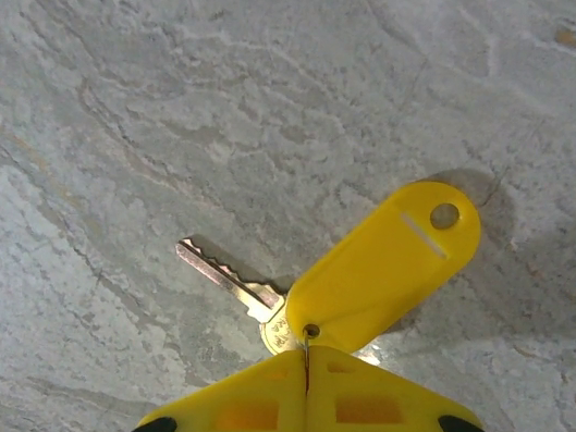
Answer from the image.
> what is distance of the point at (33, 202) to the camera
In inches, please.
~3.9 inches
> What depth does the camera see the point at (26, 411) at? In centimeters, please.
~12.2 centimeters
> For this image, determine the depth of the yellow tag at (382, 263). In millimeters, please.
~91 millimeters
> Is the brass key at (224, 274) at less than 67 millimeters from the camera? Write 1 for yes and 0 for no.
0
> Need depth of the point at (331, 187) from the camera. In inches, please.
~3.5 inches
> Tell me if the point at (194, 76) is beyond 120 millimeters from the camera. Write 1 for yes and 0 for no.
0
